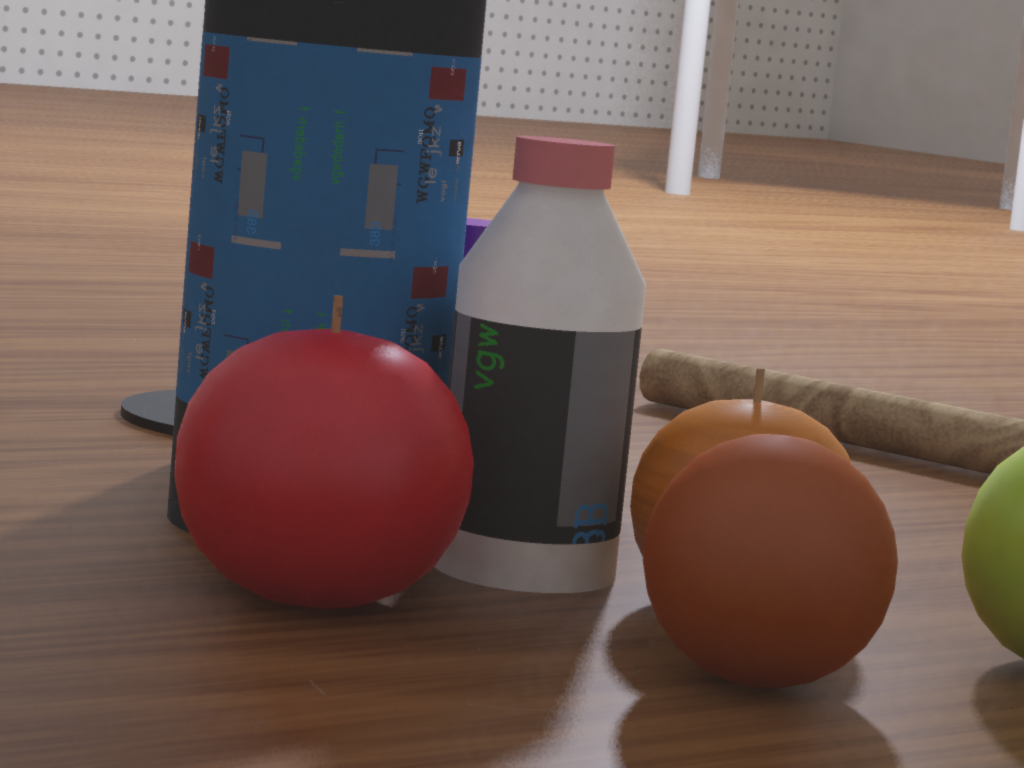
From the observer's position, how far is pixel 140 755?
1.677 feet

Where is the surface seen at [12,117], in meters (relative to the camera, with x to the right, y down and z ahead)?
(-0.606, -0.323, 2.817)

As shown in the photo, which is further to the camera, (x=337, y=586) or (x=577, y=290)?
(x=577, y=290)

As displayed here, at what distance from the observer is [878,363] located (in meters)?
1.30

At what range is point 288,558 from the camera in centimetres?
62.0

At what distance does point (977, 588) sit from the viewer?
648 millimetres

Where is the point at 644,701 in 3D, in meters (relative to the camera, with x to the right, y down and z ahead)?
(0.034, 0.081, 0.590)

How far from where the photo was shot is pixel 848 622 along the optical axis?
58.7 centimetres

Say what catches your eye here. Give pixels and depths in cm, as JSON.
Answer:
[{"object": "ball", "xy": [770, 561], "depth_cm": 57.9}]

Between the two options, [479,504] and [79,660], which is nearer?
[79,660]

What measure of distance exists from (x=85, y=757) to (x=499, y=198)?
177.5 centimetres

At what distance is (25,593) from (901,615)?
0.26 m

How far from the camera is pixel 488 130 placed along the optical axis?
368.8cm

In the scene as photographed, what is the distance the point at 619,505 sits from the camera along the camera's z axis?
708 mm

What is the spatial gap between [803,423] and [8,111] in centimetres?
239.8

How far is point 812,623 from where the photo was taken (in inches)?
22.95

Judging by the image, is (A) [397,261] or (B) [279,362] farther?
(A) [397,261]

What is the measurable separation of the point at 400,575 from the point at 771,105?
161.40 inches
